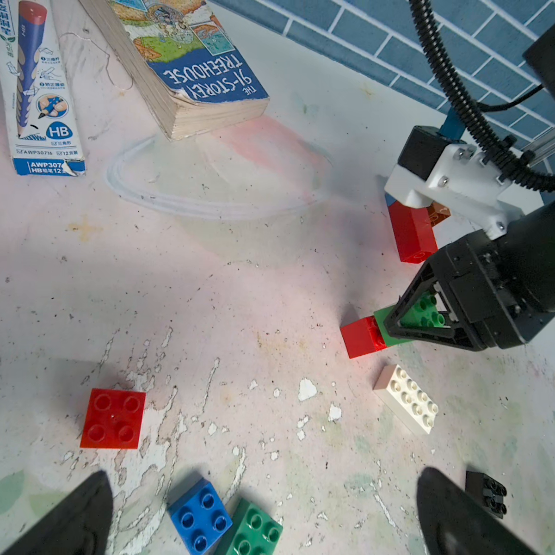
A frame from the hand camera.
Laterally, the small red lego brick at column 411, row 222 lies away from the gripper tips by 183 millimetres to the right.
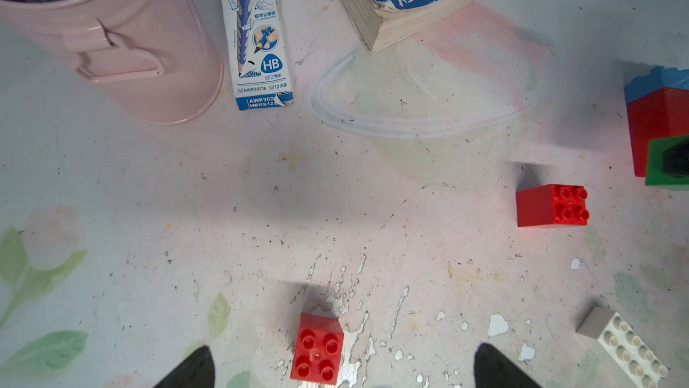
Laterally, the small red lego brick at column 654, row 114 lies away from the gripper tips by 311 millimetres to the right.
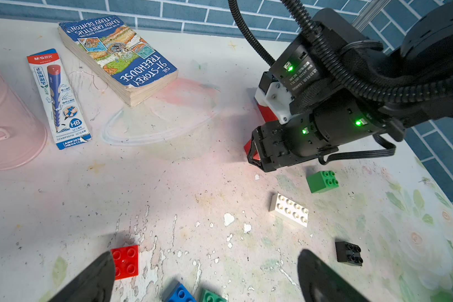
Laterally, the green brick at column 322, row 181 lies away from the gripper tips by 222 millimetres to the right.
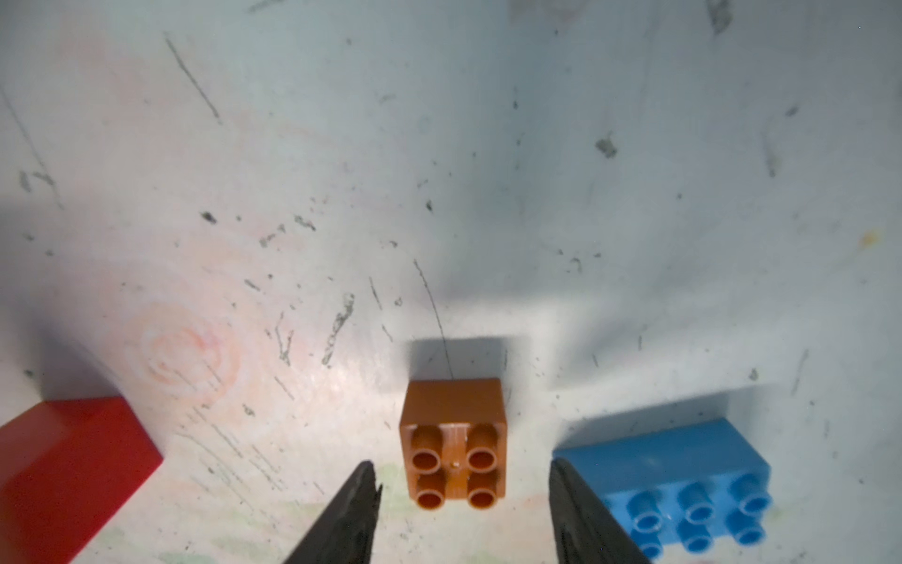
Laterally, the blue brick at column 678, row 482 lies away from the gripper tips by 73 millimetres to the right.
